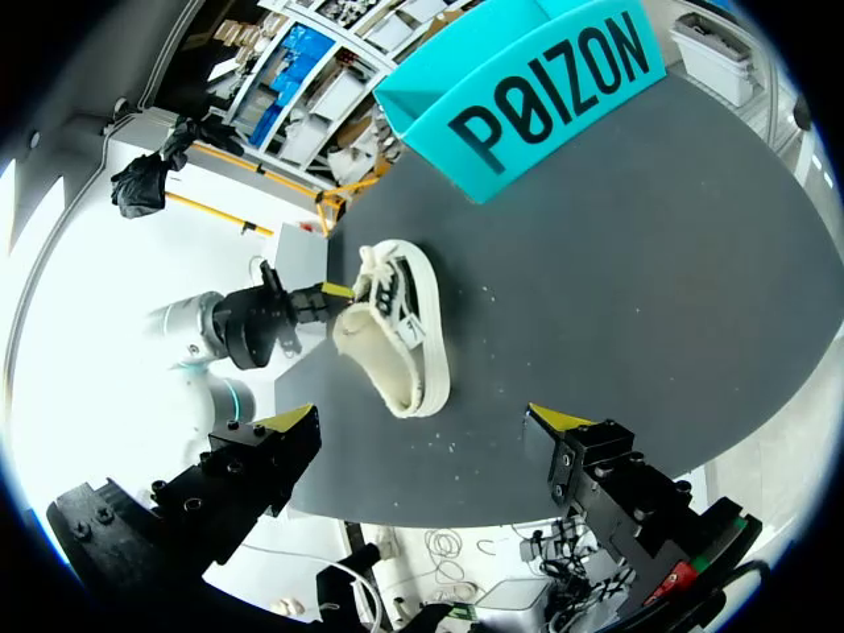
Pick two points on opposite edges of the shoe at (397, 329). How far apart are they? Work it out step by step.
True size ~ 13.8 cm
Edge pixels: (334, 338), (441, 323)
Size in the image = sqrt((441 - 334)**2 + (338 - 323)**2) = 108 px
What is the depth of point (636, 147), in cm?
21.2
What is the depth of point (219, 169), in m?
1.571
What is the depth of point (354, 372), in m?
0.470
